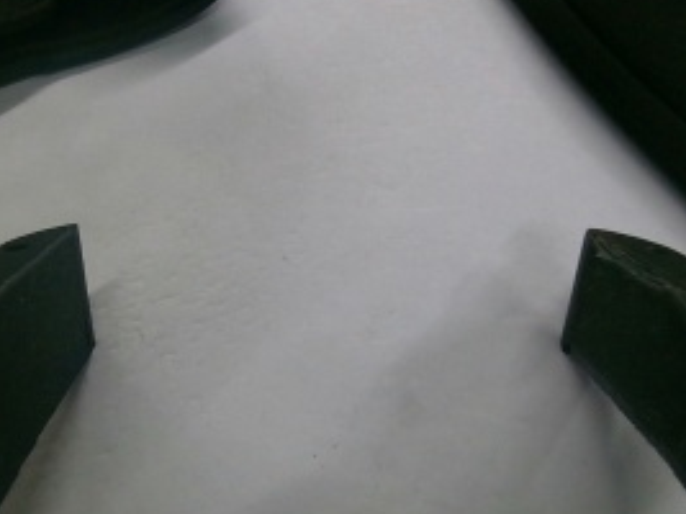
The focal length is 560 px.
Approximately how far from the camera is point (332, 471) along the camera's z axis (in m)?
0.09

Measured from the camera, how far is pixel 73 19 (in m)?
0.12

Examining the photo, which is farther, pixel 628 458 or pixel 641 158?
pixel 641 158

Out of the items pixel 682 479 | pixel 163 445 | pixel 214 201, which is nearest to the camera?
pixel 682 479

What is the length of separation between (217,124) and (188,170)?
1.3 centimetres

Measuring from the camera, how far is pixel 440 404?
0.326 feet

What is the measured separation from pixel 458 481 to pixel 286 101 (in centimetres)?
8.6

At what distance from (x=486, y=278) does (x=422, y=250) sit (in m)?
0.01

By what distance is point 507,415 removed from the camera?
100mm

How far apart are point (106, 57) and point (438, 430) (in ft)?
0.36

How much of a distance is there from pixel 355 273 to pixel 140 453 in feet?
0.17

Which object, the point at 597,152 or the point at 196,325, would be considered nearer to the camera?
the point at 196,325

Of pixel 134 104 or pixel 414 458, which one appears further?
pixel 134 104

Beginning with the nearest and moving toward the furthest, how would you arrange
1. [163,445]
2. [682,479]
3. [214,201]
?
[682,479]
[163,445]
[214,201]

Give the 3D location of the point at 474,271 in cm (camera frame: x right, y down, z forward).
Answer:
(2.5, 0.3, 11.2)

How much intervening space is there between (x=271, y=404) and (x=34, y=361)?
1.57 inches

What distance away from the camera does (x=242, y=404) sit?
0.10 m

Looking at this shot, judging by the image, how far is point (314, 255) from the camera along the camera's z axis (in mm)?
110

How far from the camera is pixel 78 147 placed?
11.6 centimetres

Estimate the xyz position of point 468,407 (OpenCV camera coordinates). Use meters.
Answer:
(0.022, 0.026, 0.100)

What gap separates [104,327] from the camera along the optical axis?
0.326ft

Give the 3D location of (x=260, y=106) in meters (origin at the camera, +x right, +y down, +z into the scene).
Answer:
(-0.019, -0.034, 0.125)

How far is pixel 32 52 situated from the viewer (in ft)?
0.40
